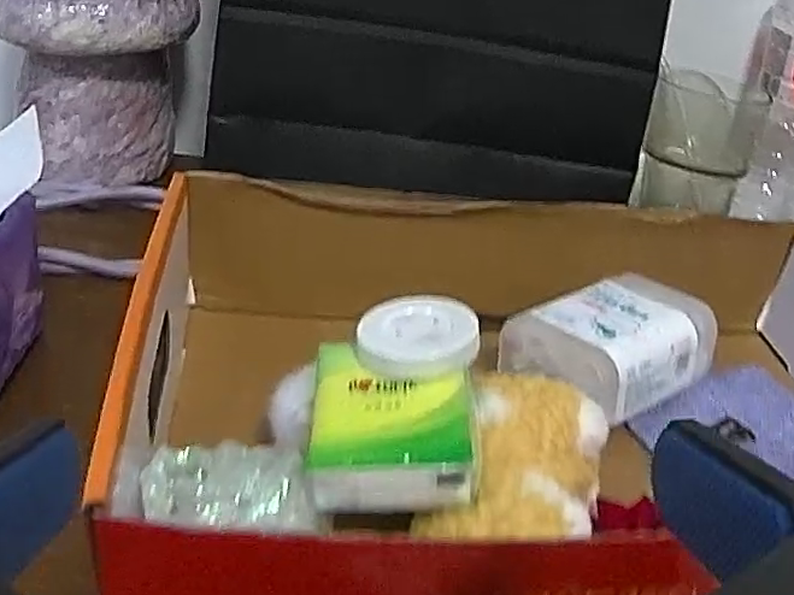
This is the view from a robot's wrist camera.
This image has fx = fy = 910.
1. Does the white-capped jar span more than 1.7 centimetres in width? Answer yes or no.
yes
2. Which way does the green tissue pack have to go in the picture to reach the white-capped jar? Up or down?
up
